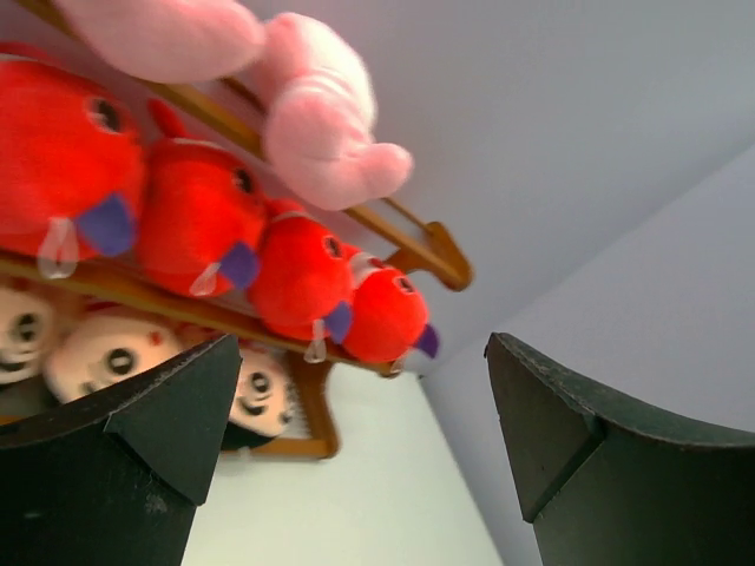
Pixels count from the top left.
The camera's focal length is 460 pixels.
**Question:** What would the coordinates of the purple fin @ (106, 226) be in the camera's reference frame (x forward, y right, z down), in centimetres?
**Answer:** (26.5, -15.9, -3.6)

